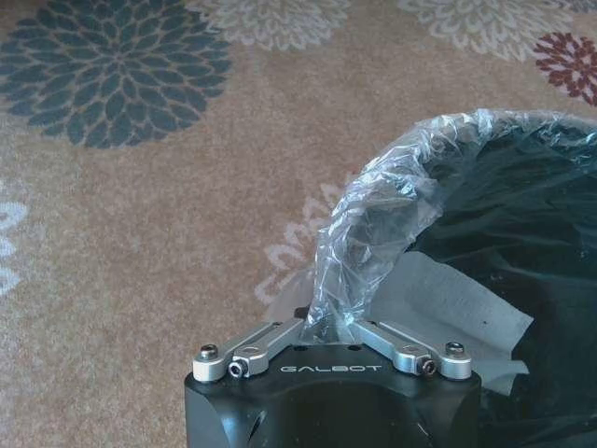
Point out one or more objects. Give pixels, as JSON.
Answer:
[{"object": "clear liner", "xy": [373, 224]}]

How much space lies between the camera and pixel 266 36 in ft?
2.266

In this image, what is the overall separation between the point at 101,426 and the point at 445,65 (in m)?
0.810

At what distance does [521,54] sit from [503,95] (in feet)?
0.474

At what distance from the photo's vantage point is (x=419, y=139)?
0.180 m

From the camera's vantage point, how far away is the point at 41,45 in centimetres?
61.3

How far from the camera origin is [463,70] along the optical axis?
0.724 m

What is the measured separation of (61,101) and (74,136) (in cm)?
7.4

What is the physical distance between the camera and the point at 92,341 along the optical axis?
0.439 meters

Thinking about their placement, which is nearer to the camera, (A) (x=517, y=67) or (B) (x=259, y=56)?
(B) (x=259, y=56)

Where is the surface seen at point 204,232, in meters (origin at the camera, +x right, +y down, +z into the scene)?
(-0.133, 0.006, 0.514)

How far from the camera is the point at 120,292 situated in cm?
46.7

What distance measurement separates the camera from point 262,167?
57.0cm

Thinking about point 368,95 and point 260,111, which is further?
point 368,95

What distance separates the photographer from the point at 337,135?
0.615m

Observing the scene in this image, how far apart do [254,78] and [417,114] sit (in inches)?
11.74

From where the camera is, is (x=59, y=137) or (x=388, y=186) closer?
(x=388, y=186)

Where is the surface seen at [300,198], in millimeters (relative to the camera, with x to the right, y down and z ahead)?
(2, -46, 557)
